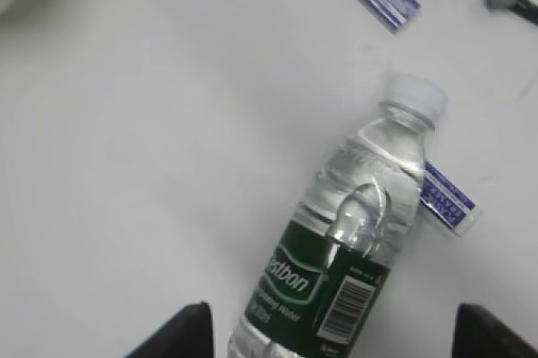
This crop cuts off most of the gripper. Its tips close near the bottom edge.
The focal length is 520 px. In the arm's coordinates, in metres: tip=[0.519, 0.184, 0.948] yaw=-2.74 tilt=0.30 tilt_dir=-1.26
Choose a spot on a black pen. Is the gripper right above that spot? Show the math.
Black pen: pixel (526, 9)
Going straight down, the gripper lands at: (318, 253)
Error right in the image: about 0.120 m
Error up in the image: about 0.131 m
Image right, in the arm's axes = (cos(yaw), sin(yaw)) = (cos(-2.74), sin(-2.74)) = (-0.920, -0.391)
Image up, in the arm's axes = (-sin(yaw), cos(yaw)) = (0.391, -0.920)
Move = error right * image right + error up * image up = 0.120 * (-0.920, -0.391) + 0.131 * (0.391, -0.920) = (-0.059, -0.167) m
Goal = tip + move = (0.519, 0.184) + (-0.059, -0.167) = (0.460, 0.017) m
Length of the move = sqrt((-0.059)^2 + (-0.167)^2) = 0.177 m
Lined up (within 0.02 m)? 0.177 >= 0.02, so no
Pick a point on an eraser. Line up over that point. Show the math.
Eraser: pixel (441, 199)
Going straight down, the gripper lands at: (318, 253)
Error right in the image: about 0.070 m
Error up in the image: about 0.022 m
Image right, in the arm's axes = (cos(yaw), sin(yaw)) = (cos(-2.74), sin(-2.74)) = (-0.920, -0.391)
Image up, in the arm's axes = (-sin(yaw), cos(yaw)) = (0.391, -0.920)
Move = error right * image right + error up * image up = 0.070 * (-0.920, -0.391) + 0.022 * (0.391, -0.920) = (-0.056, -0.048) m
Goal = tip + move = (0.519, 0.184) + (-0.056, -0.048) = (0.463, 0.136) m
Length of the move = sqrt((-0.056)^2 + (-0.048)^2) = 0.074 m
Lined up already (within 0.02 m)? 0.074 >= 0.02, so no
